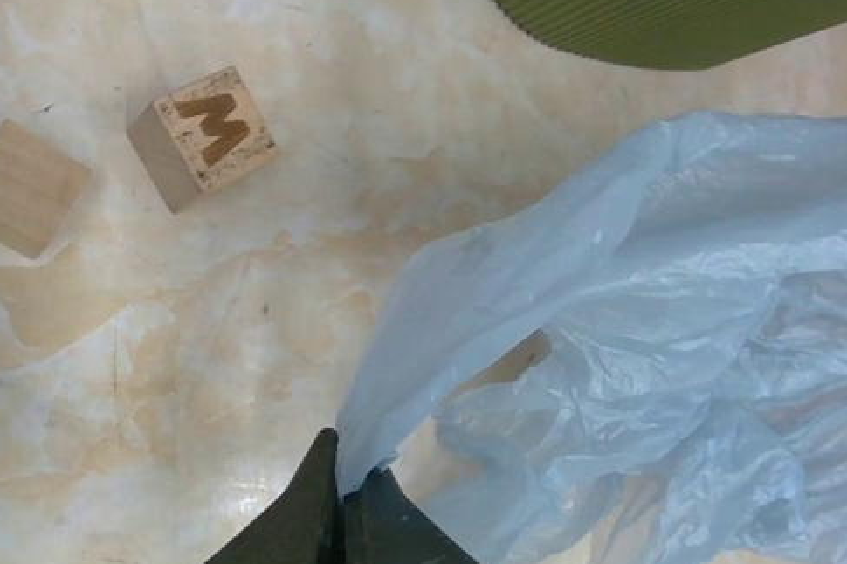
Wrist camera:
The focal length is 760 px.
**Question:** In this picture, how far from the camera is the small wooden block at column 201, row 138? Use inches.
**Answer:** 8.6 in

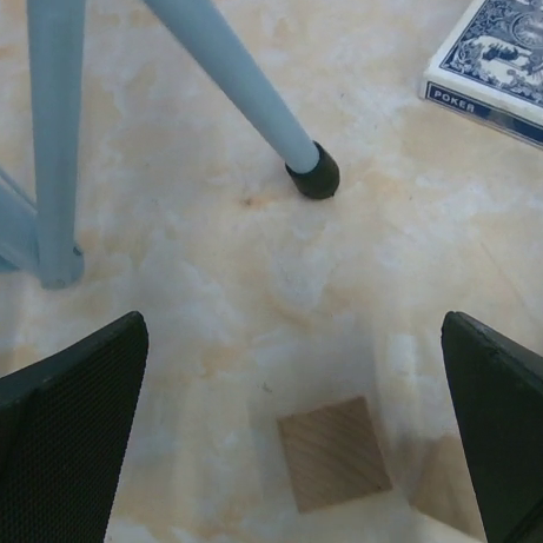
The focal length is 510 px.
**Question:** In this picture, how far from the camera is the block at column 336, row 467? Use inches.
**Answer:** 6.1 in

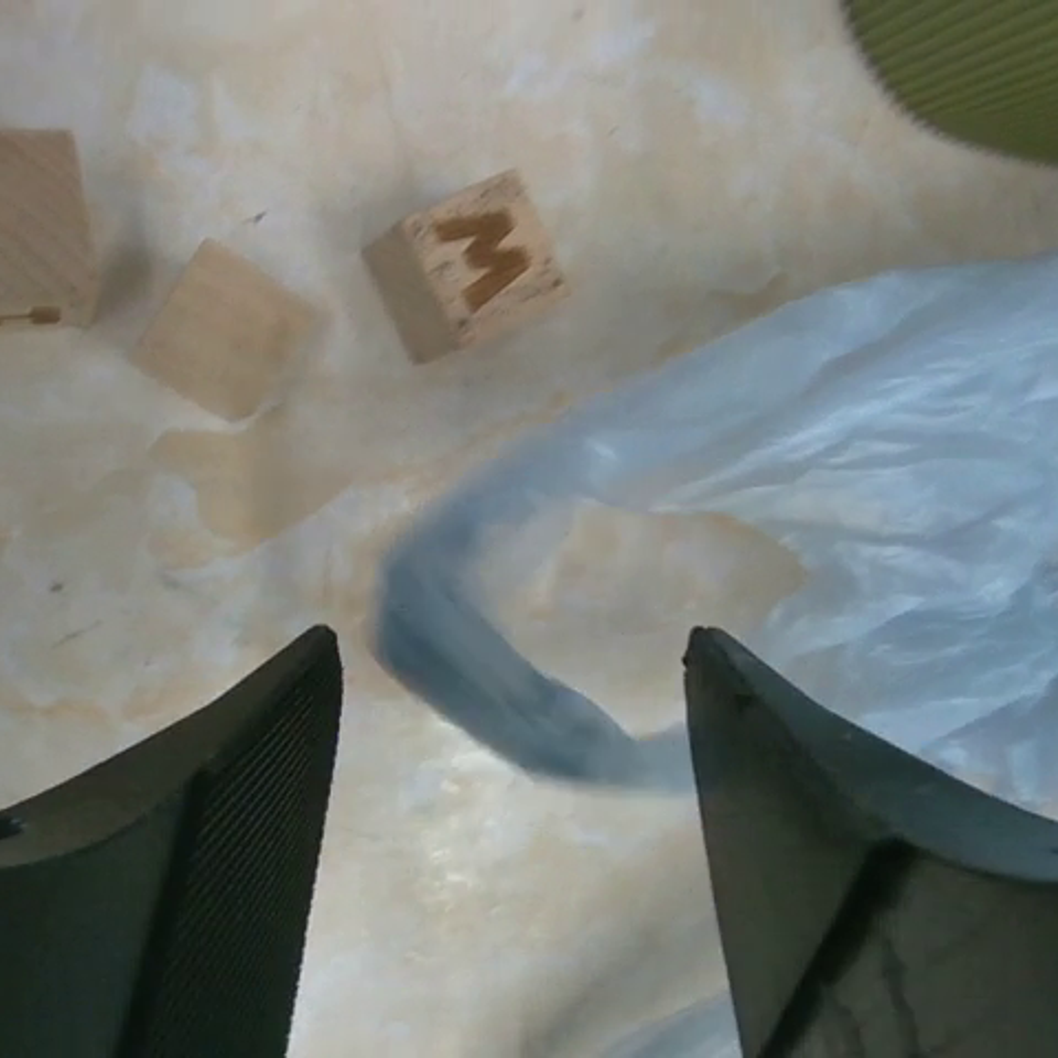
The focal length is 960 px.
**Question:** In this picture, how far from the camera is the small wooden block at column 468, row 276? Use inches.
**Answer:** 7.9 in

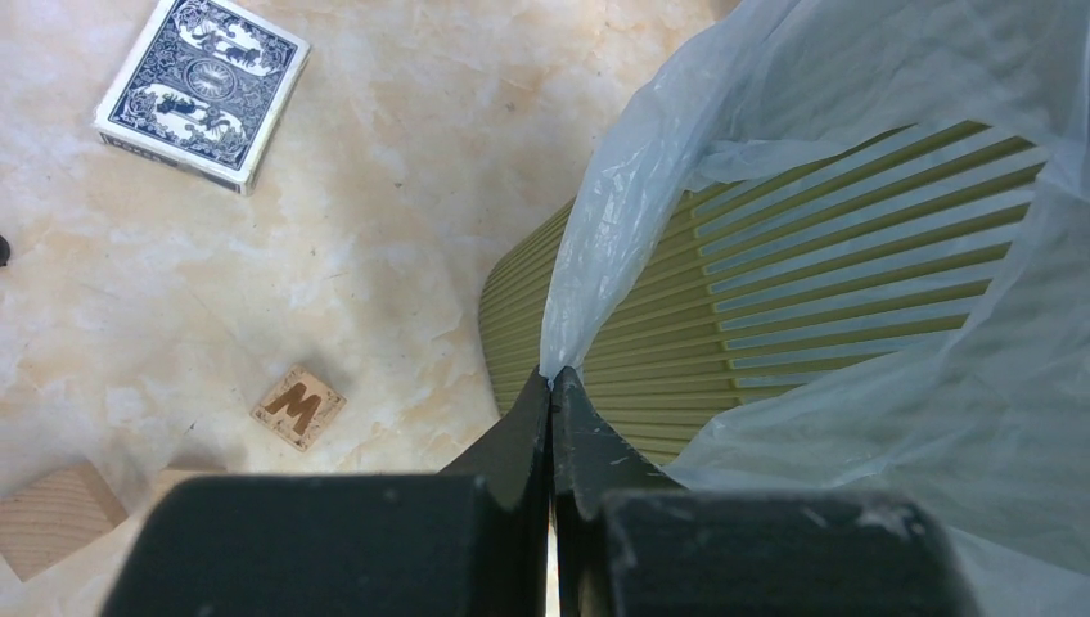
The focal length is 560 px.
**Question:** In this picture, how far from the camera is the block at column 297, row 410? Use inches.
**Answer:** 9.9 in

